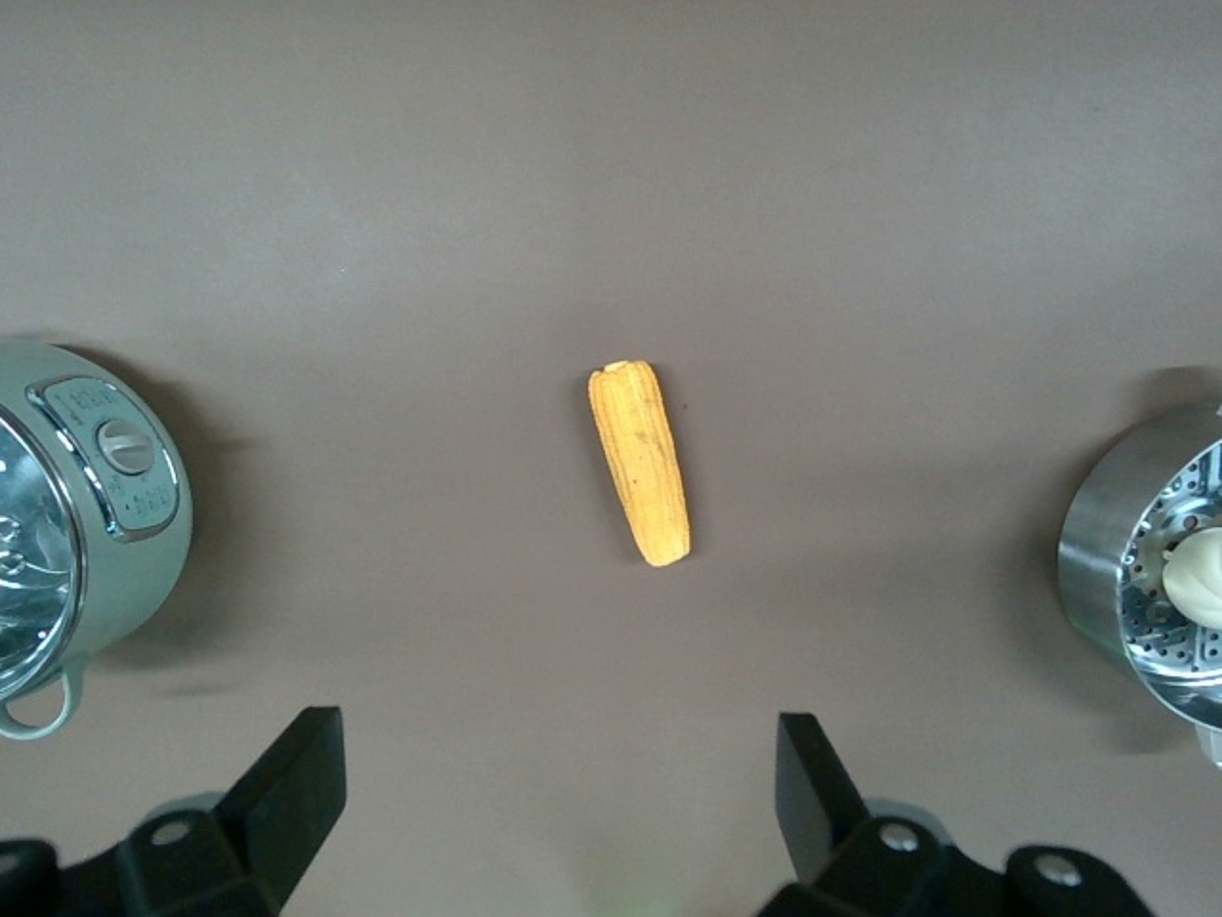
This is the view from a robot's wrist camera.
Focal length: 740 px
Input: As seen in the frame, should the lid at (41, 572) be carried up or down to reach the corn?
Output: up
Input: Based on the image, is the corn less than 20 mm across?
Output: No
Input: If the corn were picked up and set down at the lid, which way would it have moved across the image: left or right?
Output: left
